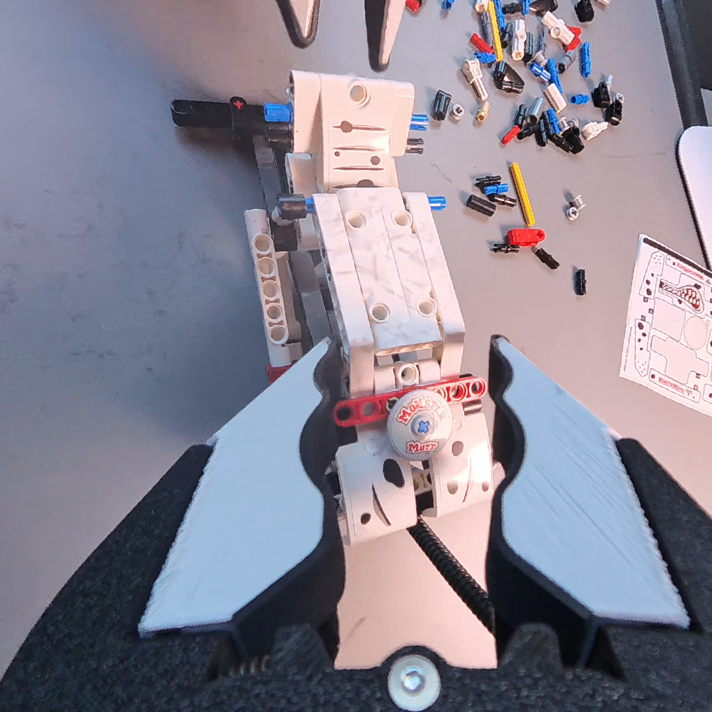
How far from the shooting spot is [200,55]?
9.56 inches

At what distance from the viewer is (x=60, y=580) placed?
18.3 cm

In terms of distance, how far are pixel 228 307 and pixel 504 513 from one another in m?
0.175

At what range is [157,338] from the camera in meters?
0.210

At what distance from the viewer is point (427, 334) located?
0.471 feet

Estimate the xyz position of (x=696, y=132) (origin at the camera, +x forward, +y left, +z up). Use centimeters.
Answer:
(33.5, -26.8, 17.3)

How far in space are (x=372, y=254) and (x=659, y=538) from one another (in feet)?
0.368

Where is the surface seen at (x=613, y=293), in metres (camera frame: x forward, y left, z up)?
(0.285, -0.174, 0.040)

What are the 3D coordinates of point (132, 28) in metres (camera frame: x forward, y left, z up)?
(0.236, 0.097, 0.146)

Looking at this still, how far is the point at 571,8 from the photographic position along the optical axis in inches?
12.84

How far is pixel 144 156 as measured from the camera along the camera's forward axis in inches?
8.88

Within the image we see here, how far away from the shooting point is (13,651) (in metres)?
0.174

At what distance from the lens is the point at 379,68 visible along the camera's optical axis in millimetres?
186

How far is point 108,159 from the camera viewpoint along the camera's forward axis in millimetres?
221
